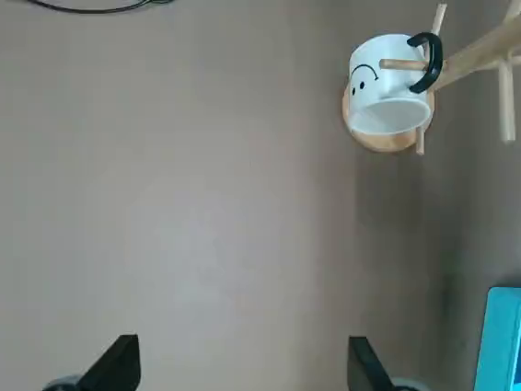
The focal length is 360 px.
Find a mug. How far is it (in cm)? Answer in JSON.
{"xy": [388, 103], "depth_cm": 40.7}
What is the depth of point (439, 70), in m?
0.37
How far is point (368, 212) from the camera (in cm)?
62.5
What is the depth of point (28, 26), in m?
0.58
